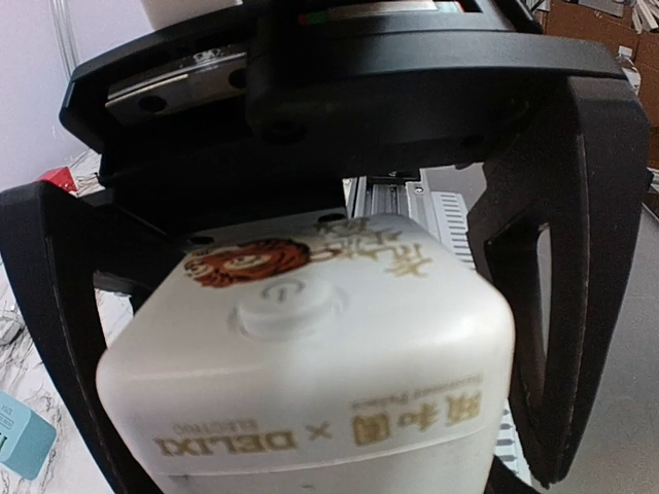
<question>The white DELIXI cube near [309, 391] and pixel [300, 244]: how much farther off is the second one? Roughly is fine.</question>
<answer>About 28 millimetres.</answer>
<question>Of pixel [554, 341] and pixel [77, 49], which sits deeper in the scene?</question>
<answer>That would be pixel [77, 49].</answer>
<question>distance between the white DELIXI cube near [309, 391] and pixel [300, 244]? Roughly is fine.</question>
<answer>Just about 33 millimetres.</answer>
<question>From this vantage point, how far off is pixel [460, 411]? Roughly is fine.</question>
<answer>Roughly 39 millimetres.</answer>
